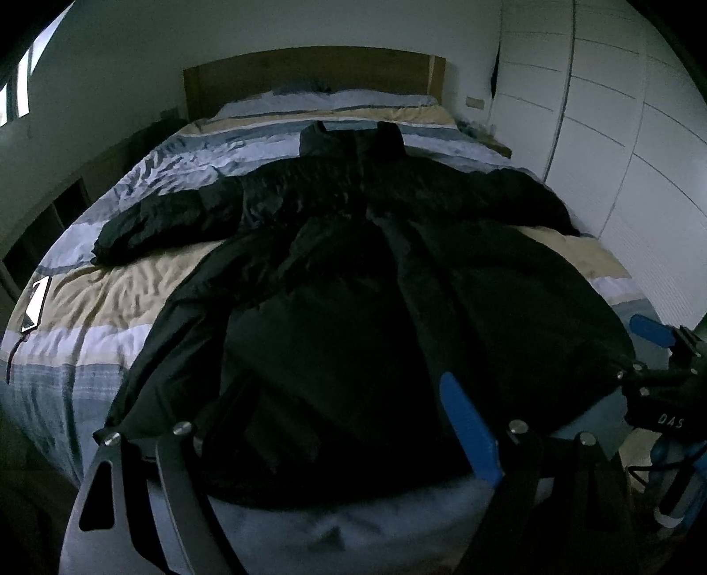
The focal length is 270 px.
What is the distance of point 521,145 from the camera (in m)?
1.456

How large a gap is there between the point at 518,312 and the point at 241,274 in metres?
0.298

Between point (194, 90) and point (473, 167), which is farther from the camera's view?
point (194, 90)

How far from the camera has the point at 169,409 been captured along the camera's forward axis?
16.2 cm

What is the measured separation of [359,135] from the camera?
2.142 ft

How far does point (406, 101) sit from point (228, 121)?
1103 mm

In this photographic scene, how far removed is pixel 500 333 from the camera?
0.223 metres

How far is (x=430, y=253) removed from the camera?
0.308 m

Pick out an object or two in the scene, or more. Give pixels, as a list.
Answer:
- striped bed [111, 301]

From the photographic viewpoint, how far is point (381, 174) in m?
0.545

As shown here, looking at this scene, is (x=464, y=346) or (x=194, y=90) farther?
(x=194, y=90)

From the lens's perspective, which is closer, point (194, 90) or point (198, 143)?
point (198, 143)

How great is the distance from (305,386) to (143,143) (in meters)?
2.131

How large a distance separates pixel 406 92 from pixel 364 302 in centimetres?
199.9

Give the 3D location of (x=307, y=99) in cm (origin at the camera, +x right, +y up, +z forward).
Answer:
(-26.4, 123.3, 134.4)

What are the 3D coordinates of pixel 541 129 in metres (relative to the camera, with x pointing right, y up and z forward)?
(1.272, 1.122, 1.208)

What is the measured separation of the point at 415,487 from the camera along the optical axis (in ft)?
0.556

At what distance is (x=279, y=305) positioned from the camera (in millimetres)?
241
